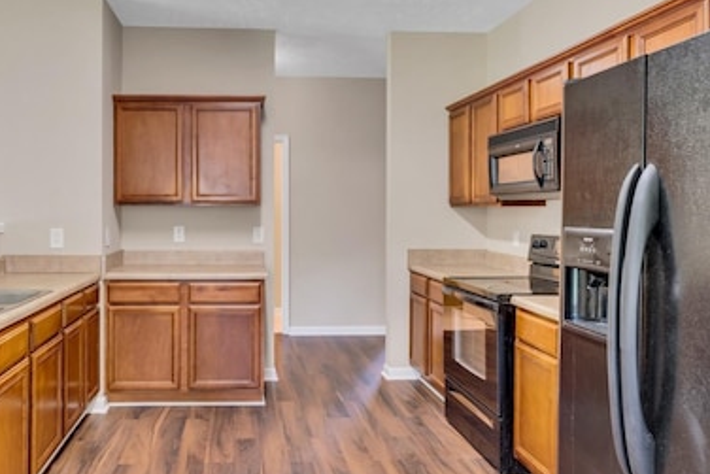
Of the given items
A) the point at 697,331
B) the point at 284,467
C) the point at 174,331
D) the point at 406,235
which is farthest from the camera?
the point at 406,235

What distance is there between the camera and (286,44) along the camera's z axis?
4550mm

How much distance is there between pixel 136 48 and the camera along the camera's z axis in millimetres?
3903

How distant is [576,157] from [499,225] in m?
2.65

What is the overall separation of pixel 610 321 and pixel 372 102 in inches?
185

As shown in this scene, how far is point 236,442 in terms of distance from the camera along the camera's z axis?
10.2 feet

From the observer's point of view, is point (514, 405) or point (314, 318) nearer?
point (514, 405)

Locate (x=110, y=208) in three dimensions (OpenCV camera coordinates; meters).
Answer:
(-1.74, -0.20, 3.61)

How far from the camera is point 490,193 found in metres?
3.81

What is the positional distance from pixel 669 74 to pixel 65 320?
2753 mm

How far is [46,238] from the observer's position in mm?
3297

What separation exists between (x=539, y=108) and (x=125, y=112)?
8.83 ft

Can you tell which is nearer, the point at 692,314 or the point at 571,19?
the point at 692,314

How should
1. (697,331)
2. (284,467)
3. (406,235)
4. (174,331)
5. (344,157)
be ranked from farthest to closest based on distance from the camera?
(344,157) → (406,235) → (174,331) → (284,467) → (697,331)

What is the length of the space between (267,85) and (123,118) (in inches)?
44.5

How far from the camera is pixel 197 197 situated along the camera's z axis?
12.5 ft

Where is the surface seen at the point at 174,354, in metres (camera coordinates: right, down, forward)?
(-1.22, 0.78, 3.51)

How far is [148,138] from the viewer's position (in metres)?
3.70

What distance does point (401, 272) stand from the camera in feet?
14.6

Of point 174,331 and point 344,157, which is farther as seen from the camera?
point 344,157

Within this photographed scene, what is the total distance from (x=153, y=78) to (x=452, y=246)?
2.69 meters

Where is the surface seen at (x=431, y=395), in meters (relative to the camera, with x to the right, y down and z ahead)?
(0.51, 1.14, 4.12)

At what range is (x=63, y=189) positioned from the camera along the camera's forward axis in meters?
3.31
